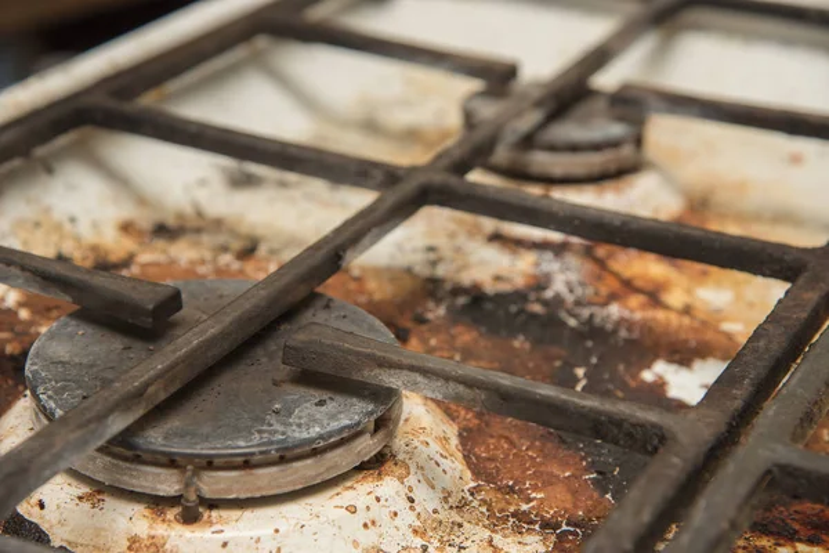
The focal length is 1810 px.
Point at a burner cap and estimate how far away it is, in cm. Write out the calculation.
Location: (223, 402)
Edges: (26, 380), (397, 419)
Size in the image = √((397 − 26)² + (419 − 380)²) = 373 px
Physical size ≈ 7.5 cm
Depth = focal length × physical size / size in the image = 1810 × 7.5 / 373 = 36.4 cm
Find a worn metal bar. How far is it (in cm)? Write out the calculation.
Location: (481, 387)
Edges: (288, 340), (680, 434)
Size in the image = √((680 − 288)² + (434 − 340)²) = 403 px
Physical size ≈ 7.8 cm
Depth = focal length × physical size / size in the image = 1810 × 7.8 / 403 = 35.0 cm
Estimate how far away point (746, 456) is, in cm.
33.1
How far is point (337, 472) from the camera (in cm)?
36.6
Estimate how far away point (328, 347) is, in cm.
36.4
